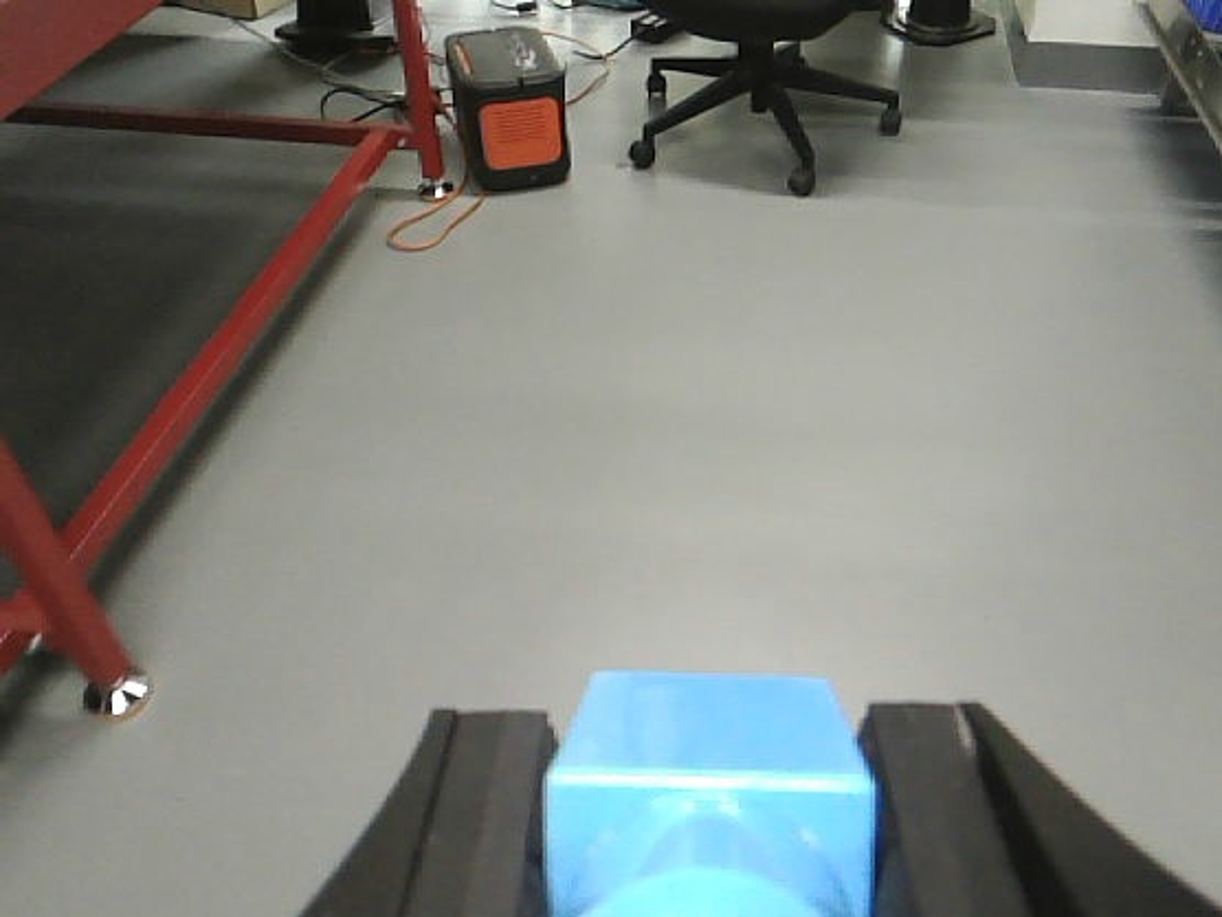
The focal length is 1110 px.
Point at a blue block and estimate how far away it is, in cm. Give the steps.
Position in the image: (711, 797)
Opposite edges: (545, 857), (871, 867)
Apparent size = sqrt((871 - 545)^2 + (867 - 857)^2) = 326 px
True size ≈ 3.1 cm
Depth = focal length * true size / apparent size = 1110 * 3.1 / 326 = 10.6 cm
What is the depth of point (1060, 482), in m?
1.746
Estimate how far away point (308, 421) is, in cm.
183.3
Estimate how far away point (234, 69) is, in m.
2.824
